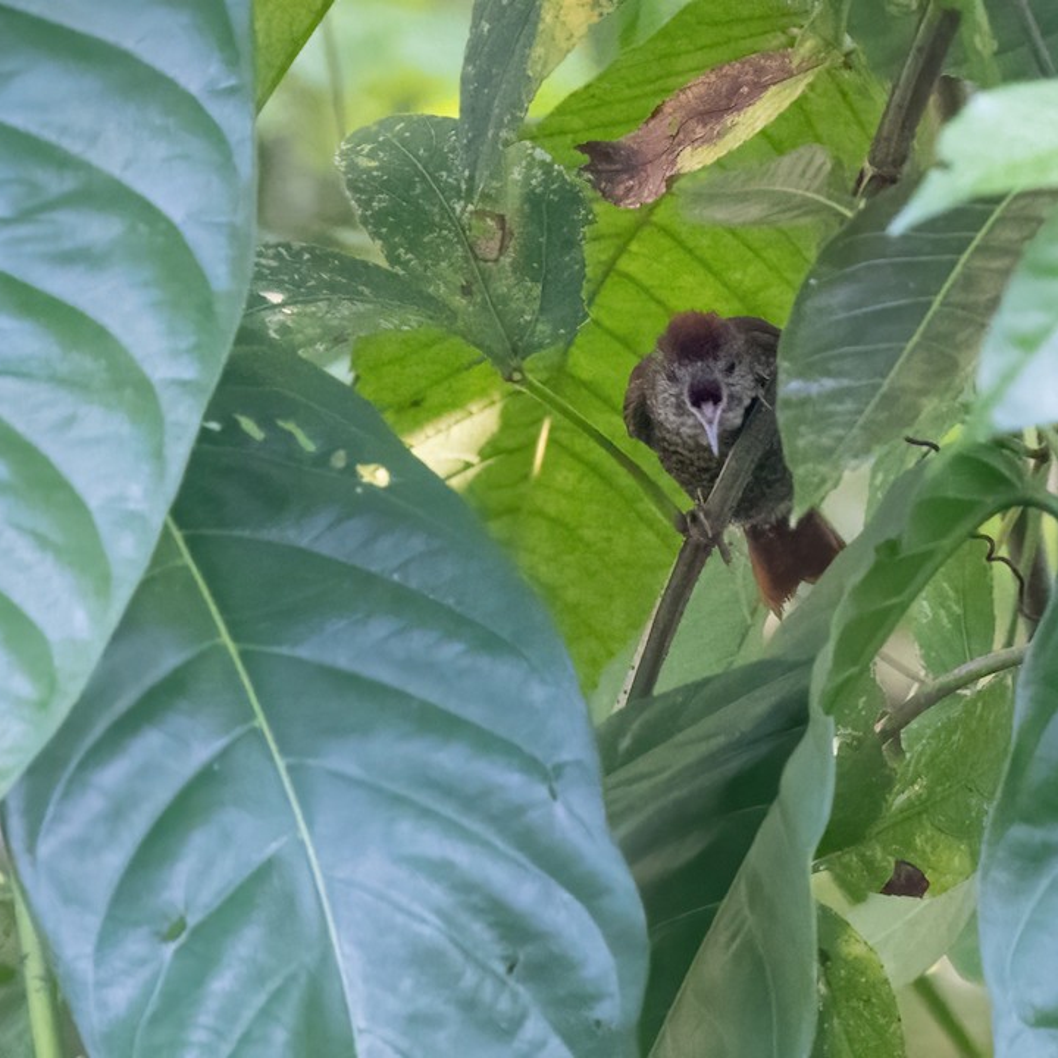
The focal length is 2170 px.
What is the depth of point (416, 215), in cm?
71.8
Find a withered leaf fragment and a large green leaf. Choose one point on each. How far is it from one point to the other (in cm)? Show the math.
Withered leaf fragment: at (695, 125), depth ≈ 68.5 cm
Large green leaf: at (438, 253), depth ≈ 72.6 cm
Difference across the image ≈ 9.3 cm
Depth difference = 72.6 - 68.5 = 4.1 cm
Distance = √(difference across the image² + depth difference²) = √(9.3² + 4.1²) = 10.2 cm
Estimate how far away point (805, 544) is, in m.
0.98
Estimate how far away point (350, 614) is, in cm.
56.7
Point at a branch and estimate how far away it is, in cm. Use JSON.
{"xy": [701, 547], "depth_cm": 75.8}
